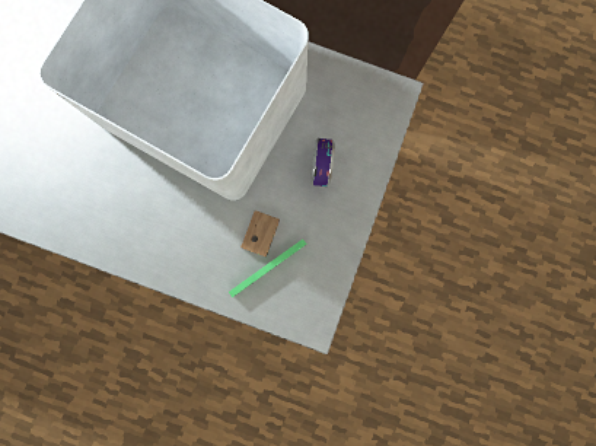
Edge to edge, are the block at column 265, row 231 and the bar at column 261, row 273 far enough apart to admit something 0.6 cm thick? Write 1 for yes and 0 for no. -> 1
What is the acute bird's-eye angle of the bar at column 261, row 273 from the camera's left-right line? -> 35°
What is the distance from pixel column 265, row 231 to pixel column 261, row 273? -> 7.6 cm
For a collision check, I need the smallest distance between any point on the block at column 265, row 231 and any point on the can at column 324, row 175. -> 8.5 cm
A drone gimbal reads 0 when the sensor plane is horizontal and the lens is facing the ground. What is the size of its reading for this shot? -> 5°
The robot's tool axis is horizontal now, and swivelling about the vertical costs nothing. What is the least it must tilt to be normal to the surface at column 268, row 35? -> 0°
